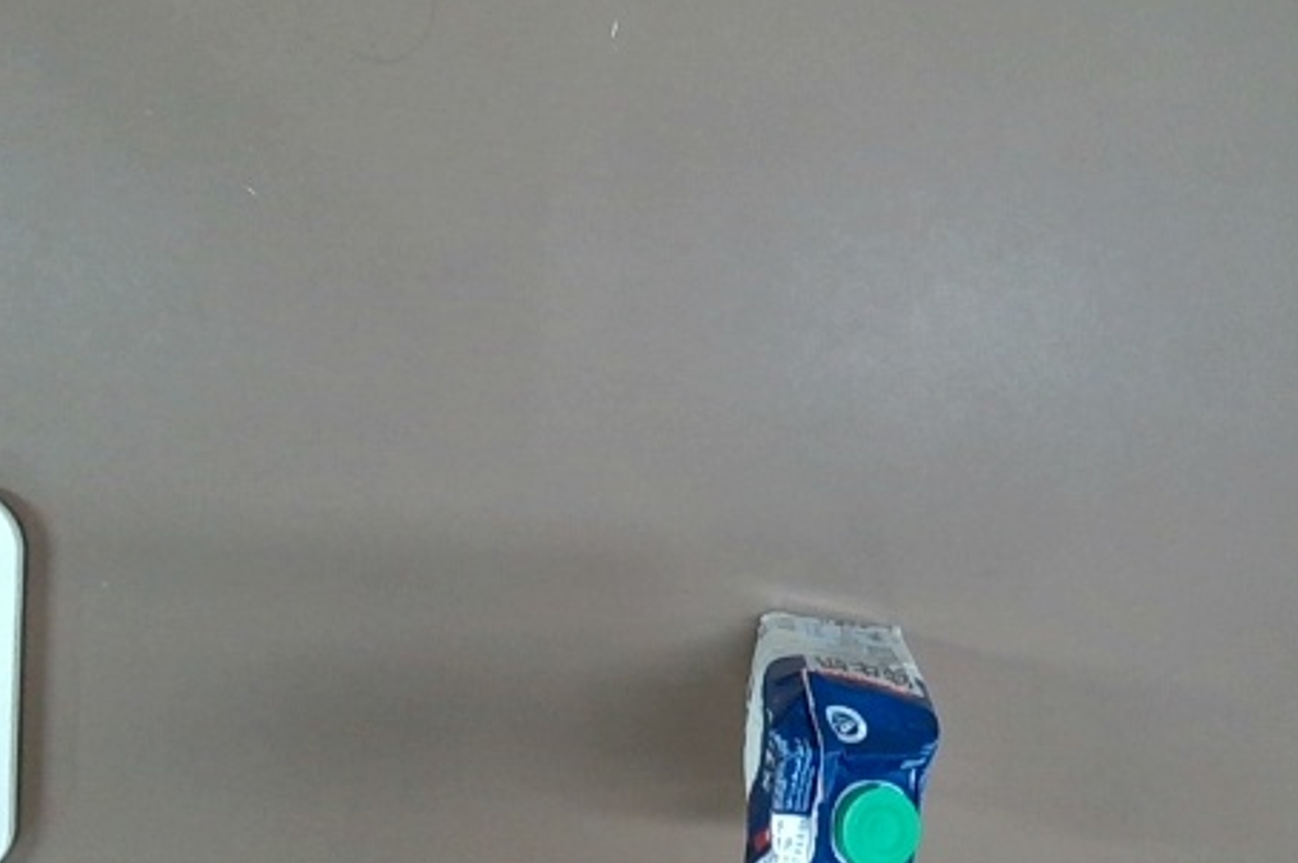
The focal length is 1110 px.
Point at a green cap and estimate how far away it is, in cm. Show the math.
Location: (876, 821)
Endpoints: (833, 834), (919, 834)
Apparent size = 919 - 833 = 86 px
Real size ≈ 3.2 cm
Depth = focal length * real size / apparent size = 1110 * 3.2 / 86 = 41.3 cm
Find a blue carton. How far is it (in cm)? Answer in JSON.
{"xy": [839, 707], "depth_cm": 42.5}
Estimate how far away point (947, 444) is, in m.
0.59
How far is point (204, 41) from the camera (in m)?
0.56
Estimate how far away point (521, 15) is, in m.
0.56
